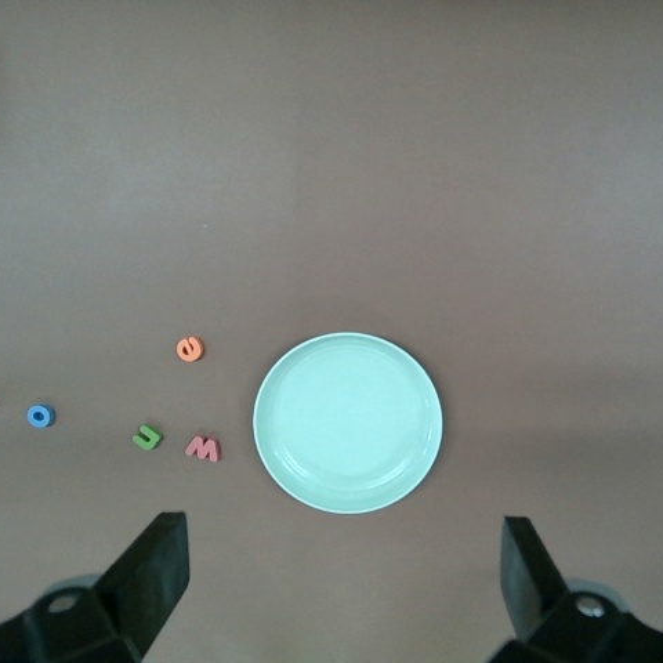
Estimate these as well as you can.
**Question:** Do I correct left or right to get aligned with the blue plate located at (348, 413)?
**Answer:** Left

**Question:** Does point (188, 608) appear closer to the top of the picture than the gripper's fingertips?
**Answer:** No

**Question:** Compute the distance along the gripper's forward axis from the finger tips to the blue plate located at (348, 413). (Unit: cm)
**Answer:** About 41 centimeters

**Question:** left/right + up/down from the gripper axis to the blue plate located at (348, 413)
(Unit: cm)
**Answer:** Left: 2 centimeters, then down: 8 centimeters

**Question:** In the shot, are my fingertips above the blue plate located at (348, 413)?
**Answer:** No

